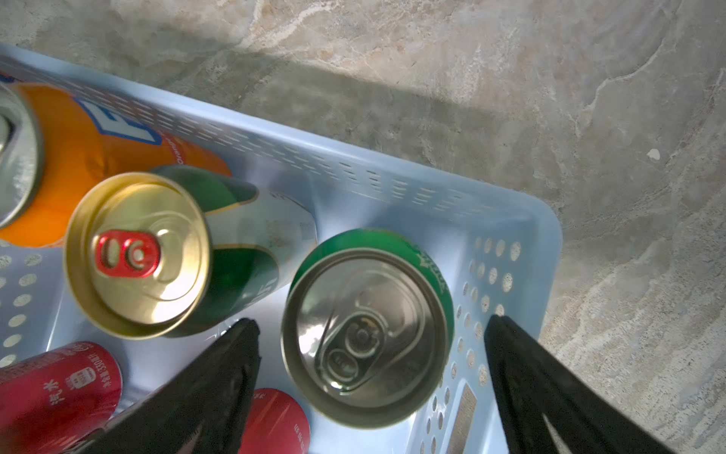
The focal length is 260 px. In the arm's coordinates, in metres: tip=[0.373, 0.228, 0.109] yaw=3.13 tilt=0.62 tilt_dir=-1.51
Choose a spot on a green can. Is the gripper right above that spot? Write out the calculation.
Green can: at (359, 383)
Going straight down, the gripper lands at: (369, 369)
Error right in the picture: about -0.002 m
Error up in the picture: about 0.004 m
Picture right, in the arm's axes = (cos(yaw), sin(yaw)) = (cos(3.13), sin(3.13)) = (-1.000, 0.012)
Picture up, in the arm's axes = (-sin(yaw), cos(yaw)) = (-0.012, -1.000)
Move = error right * picture right + error up * picture up = -0.002 * (-1.000, 0.012) + 0.004 * (-0.012, -1.000) = (0.002, -0.004) m
Target = tip + move = (0.373, 0.228) + (0.002, -0.004) = (0.375, 0.224) m
Length of the move = sqrt(0.002^2 + (-0.004)^2) = 0.004 m
Lined up (within 0.02 m)? 0.004 < 0.02, so yes
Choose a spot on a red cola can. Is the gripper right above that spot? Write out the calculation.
Red cola can: at (79, 394)
Going straight down, the gripper lands at: (369, 369)
Error right in the picture: about -0.203 m
Error up in the picture: about -0.047 m
Picture right, in the arm's axes = (cos(yaw), sin(yaw)) = (cos(3.13), sin(3.13)) = (-1.000, 0.012)
Picture up, in the arm's axes = (-sin(yaw), cos(yaw)) = (-0.012, -1.000)
Move = error right * picture right + error up * picture up = -0.203 * (-1.000, 0.012) + (-0.047) * (-0.012, -1.000) = (0.204, 0.045) m
Target = tip + move = (0.373, 0.228) + (0.204, 0.045) = (0.577, 0.273) m
Length of the move = sqrt(0.204^2 + 0.045^2) = 0.209 m
Lined up (within 0.02 m)? 0.209 >= 0.02, so no
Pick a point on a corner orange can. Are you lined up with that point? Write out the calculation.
Corner orange can: at (69, 144)
Going straight down, the gripper lands at: (369, 369)
Error right in the picture: about -0.119 m
Error up in the picture: about 0.079 m
Picture right, in the arm's axes = (cos(yaw), sin(yaw)) = (cos(3.13), sin(3.13)) = (-1.000, 0.012)
Picture up, in the arm's axes = (-sin(yaw), cos(yaw)) = (-0.012, -1.000)
Move = error right * picture right + error up * picture up = -0.119 * (-1.000, 0.012) + 0.079 * (-0.012, -1.000) = (0.118, -0.080) m
Target = tip + move = (0.373, 0.228) + (0.118, -0.080) = (0.491, 0.148) m
Length of the move = sqrt(0.118^2 + (-0.080)^2) = 0.143 m
Lined up (within 0.02 m)? 0.143 >= 0.02, so no
